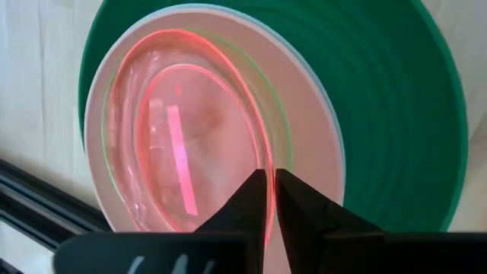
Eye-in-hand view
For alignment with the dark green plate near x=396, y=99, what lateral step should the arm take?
right: 6.7 centimetres
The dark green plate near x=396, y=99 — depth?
12.5 centimetres
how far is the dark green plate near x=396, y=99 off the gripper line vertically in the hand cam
up: 3.2 centimetres
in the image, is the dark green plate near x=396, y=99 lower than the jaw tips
no
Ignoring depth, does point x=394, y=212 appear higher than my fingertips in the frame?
no
